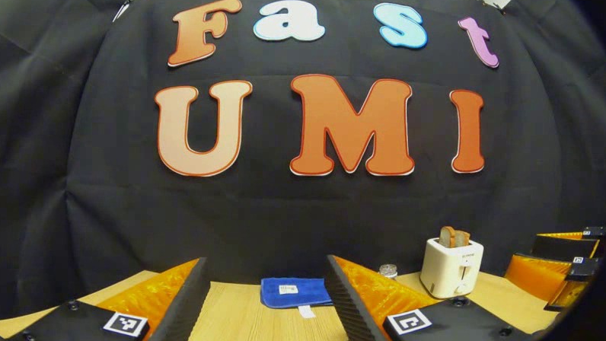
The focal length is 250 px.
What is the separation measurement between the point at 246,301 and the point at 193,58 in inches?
33.06

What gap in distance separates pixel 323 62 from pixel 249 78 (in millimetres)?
233

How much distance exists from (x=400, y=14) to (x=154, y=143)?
1.054 meters

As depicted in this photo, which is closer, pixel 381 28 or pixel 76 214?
pixel 76 214

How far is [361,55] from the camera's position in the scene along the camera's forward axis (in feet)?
2.242

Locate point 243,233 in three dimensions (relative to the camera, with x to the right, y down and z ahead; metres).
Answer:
(-0.161, 0.203, 0.651)

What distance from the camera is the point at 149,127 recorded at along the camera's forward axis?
637 mm

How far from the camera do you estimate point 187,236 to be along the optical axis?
2.094 feet

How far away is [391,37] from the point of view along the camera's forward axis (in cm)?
70.6

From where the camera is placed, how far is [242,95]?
644 millimetres

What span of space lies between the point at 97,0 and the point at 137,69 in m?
0.508

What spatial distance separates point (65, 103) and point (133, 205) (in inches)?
17.89

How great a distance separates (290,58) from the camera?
0.667 m

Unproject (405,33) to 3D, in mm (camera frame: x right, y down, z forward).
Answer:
(402, -549, 707)

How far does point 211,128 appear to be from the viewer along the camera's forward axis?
645 millimetres

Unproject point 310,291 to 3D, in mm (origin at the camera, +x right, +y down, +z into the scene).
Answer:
(32, 369, 582)

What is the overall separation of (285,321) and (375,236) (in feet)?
1.160

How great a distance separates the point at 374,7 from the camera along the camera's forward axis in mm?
722

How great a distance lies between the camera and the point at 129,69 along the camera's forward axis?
2.053 feet
